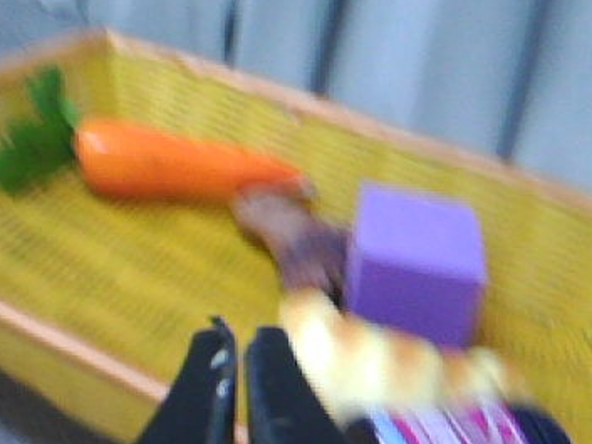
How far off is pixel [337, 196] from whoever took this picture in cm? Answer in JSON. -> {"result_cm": 51.0}
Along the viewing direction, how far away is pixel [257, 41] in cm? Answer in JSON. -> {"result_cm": 69.3}
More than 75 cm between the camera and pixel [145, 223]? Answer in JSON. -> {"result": false}
